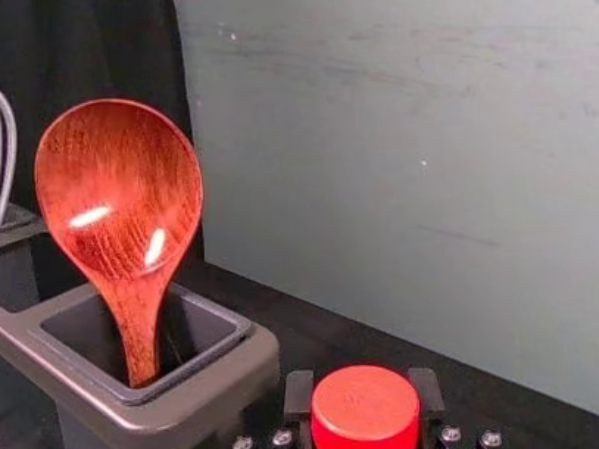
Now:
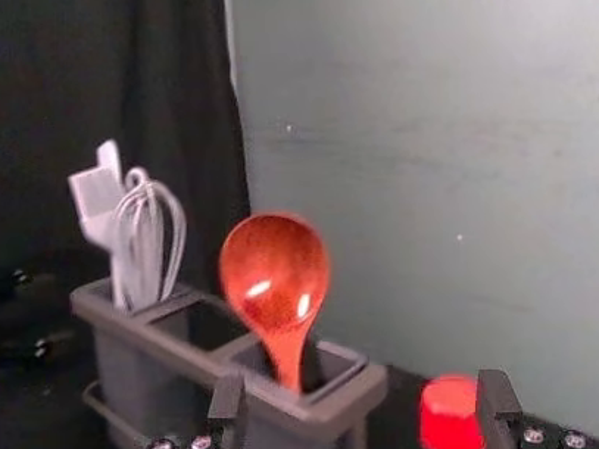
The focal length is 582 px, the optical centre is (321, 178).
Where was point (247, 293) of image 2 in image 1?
[77, 223]
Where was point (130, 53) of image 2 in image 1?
out of view
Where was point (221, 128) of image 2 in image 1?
[155, 35]
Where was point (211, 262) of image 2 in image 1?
hidden
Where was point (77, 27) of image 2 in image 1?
out of view
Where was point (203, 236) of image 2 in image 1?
hidden
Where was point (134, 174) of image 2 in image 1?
out of view
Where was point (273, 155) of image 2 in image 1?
[215, 68]
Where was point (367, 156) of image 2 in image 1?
[320, 69]
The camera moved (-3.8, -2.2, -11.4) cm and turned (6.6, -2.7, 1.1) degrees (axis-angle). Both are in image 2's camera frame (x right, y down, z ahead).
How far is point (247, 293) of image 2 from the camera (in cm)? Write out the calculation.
Same point in image 1: (77, 223)
Lens distortion: small
Corrected for the turn = (77, 223) rotated by (-6.6, 2.7, -1.1) degrees = (107, 294)
Disparity in x = 107 - 247 = -140 px
Pixels from centre = 107 - 321 = -214 px
Depth = (focal length · move right - pixels from centre · move ahead) / disparity = (582 · (-3.8) - (-214) · (-11.4)) / (-140) = (-2211.6 - 2439.6) / (-140) = -4651.2 / (-140) = 33.2 cm
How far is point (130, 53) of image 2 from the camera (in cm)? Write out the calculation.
Same point in image 1: out of view, so can't triangulate
Depth by eye ≈ 95.2 cm
